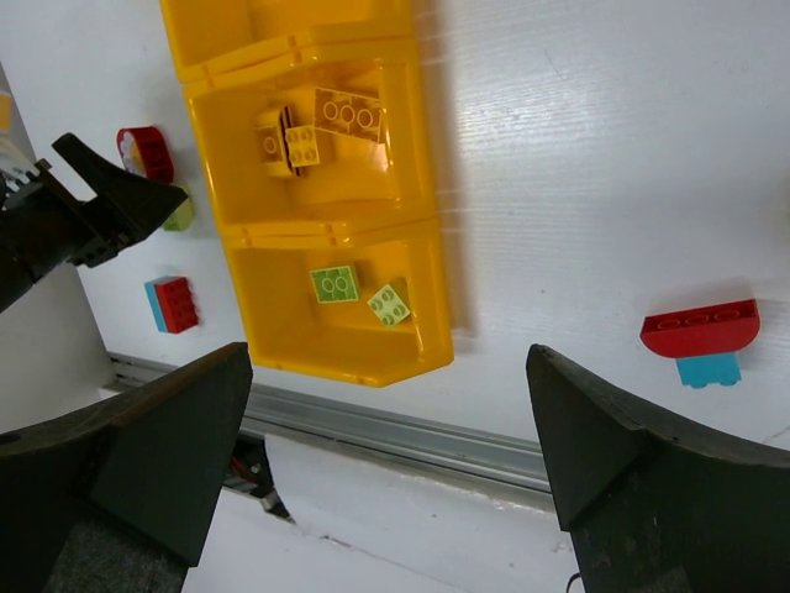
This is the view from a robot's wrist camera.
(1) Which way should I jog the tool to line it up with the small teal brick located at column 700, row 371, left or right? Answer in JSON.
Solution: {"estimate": "right"}
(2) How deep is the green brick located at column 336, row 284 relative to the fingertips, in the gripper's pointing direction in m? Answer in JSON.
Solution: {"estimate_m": 0.20}
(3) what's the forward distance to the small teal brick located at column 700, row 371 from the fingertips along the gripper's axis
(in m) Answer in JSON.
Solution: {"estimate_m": 0.07}
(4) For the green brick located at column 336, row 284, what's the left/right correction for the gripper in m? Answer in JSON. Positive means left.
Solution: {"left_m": 0.06}
